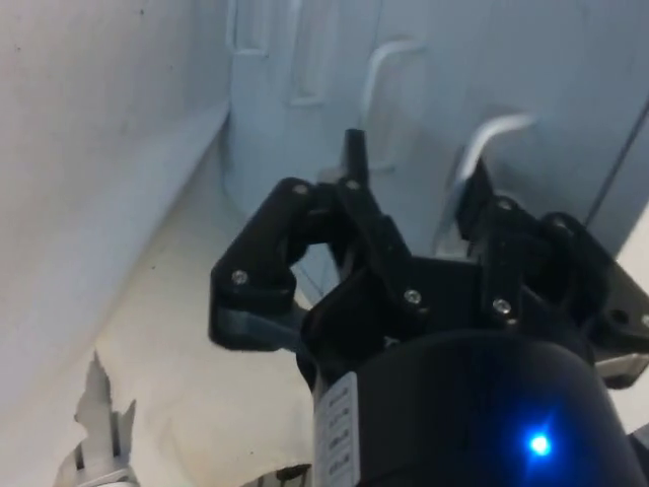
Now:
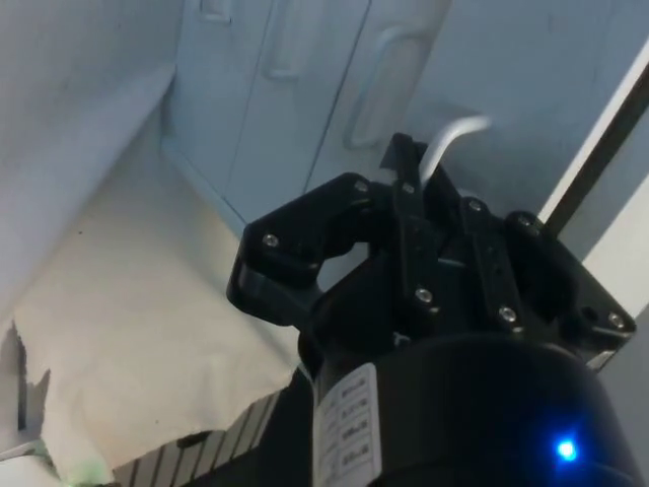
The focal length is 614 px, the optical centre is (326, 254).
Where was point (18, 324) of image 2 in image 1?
[101, 356]
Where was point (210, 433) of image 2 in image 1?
[309, 467]
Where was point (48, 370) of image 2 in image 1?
[133, 400]
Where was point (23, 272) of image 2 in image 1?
[99, 307]
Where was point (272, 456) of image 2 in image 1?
out of view
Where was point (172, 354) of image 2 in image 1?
[259, 386]
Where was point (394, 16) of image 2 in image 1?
[399, 30]
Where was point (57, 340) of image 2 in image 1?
[140, 371]
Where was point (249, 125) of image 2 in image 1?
[288, 156]
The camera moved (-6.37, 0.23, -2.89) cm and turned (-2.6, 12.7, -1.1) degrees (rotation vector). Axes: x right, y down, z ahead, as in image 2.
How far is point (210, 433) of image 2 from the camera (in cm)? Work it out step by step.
Match in image 1: (309, 467)
Lens distortion: small
Without the rotation = (309, 467) rotated by (2.6, -12.7, 1.1) degrees = (167, 441)
Shift in x = 167 - 210 = -43 px
Pixels from centre = 167 - 326 = -159 px
Depth = (focal length * move right - pixels from centre * move ahead) / shift = (614 * (-6.37) - (-159) * (-2.89)) / (-43) = (-3911.18 - 459.51) / (-43) = -4370.69 / (-43) = 101.6 cm
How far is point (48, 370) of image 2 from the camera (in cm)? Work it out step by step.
Match in image 1: (133, 400)
Lens distortion: small
Without the rotation = (133, 400) rotated by (2.6, -12.7, 1.1) degrees = (-31, 379)
Shift in x = -31 - 48 = -79 px
Pixels from centre = -31 - 326 = -357 px
Depth = (focal length * move right - pixels from centre * move ahead) / shift = (614 * (-6.37) - (-357) * (-2.89)) / (-79) = (-3911.18 - 1031.73) / (-79) = -4942.91 / (-79) = 62.6 cm
